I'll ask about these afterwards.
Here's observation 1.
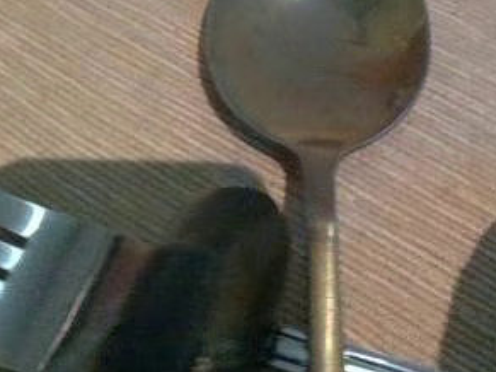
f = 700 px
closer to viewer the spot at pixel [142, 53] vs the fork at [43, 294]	fork at [43, 294]
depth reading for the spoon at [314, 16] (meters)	0.135
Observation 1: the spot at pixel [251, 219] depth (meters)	0.098
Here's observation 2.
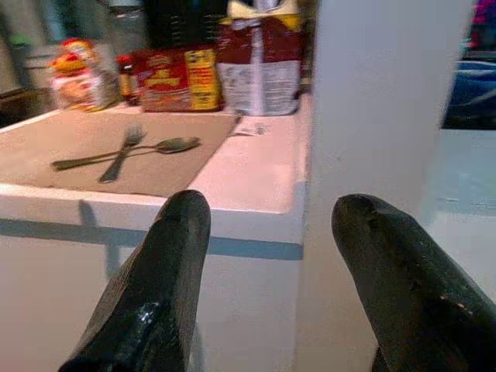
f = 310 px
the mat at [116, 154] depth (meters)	0.448
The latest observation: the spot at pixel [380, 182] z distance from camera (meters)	0.265
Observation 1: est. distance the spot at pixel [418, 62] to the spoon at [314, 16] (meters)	0.022
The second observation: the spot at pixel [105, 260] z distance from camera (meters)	0.370
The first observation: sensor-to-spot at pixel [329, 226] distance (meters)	0.118
